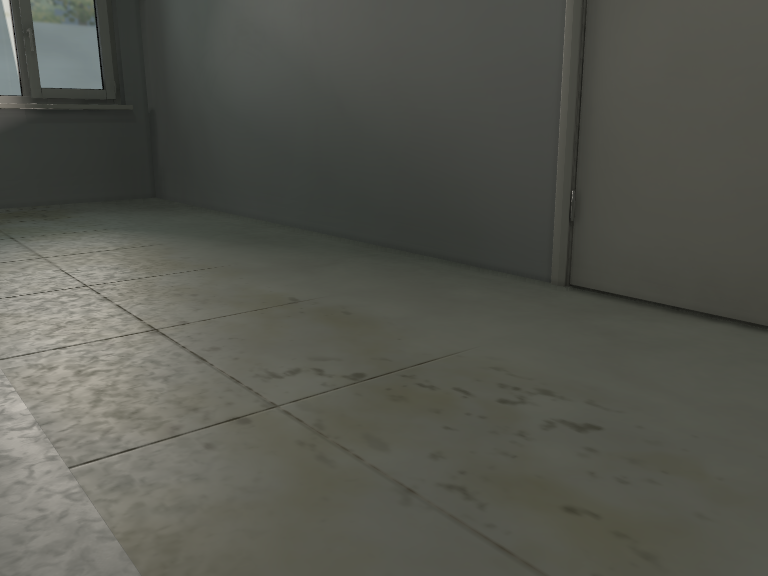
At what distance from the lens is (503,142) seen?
2.17 m

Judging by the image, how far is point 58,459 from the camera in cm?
100.5

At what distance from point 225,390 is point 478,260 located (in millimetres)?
1280

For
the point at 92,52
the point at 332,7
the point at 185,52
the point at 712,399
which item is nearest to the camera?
the point at 712,399

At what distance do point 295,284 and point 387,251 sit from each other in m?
0.63

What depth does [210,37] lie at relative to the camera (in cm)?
368.9

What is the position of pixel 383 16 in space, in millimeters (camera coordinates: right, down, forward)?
(-2, -1033, 2538)

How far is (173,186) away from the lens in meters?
4.44

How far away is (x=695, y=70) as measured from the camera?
1.66 meters

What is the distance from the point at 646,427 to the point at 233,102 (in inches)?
119.88

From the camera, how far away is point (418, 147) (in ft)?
8.19

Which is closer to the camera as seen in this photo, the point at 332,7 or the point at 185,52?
the point at 332,7

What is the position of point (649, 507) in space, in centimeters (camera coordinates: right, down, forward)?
(34.7, 28.7, 87.3)

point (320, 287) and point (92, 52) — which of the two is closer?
point (320, 287)

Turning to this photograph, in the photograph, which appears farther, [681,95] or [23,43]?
[23,43]

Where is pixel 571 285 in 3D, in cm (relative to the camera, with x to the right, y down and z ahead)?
(58.1, -0.8, 206.8)

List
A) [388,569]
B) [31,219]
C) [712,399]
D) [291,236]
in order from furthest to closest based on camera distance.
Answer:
1. [31,219]
2. [291,236]
3. [712,399]
4. [388,569]

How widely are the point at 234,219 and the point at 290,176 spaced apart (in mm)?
518

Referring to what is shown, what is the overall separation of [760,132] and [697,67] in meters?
0.23

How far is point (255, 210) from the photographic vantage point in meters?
3.59

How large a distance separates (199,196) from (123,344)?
2739mm

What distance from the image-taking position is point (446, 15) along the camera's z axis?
228.4cm

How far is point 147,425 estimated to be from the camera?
1.12m
